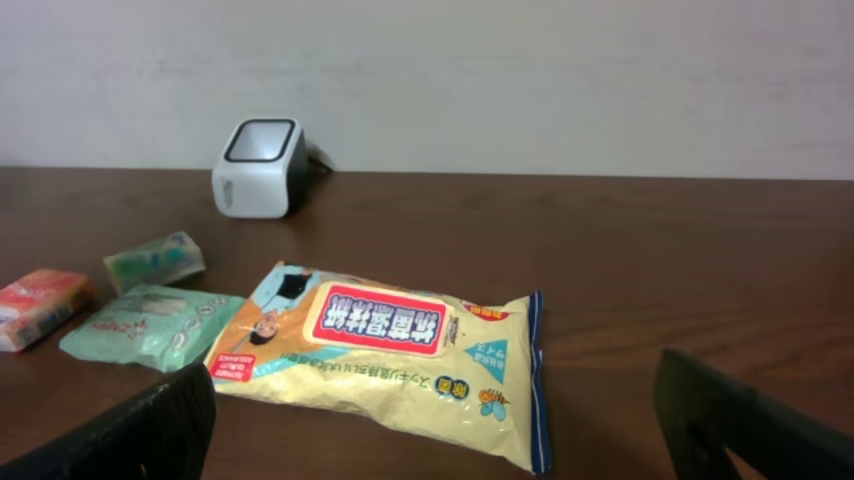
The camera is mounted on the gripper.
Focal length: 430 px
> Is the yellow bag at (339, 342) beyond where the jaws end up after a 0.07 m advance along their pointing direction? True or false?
true
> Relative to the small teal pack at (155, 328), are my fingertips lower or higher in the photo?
In the photo, the fingertips appear lower than the small teal pack at (155, 328).
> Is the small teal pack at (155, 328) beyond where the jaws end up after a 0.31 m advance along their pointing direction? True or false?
false
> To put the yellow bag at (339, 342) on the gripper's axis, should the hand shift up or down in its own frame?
In the gripper's own frame, pointing straight at the yellow bag at (339, 342) requires the gripper to move down.
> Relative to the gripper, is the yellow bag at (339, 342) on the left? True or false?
true
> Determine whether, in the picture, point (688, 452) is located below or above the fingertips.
Point (688, 452) appears below the fingertips in the picture.
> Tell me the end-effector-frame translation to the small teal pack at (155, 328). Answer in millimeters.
Go 191 mm to the left, 114 mm down and 178 mm forward.
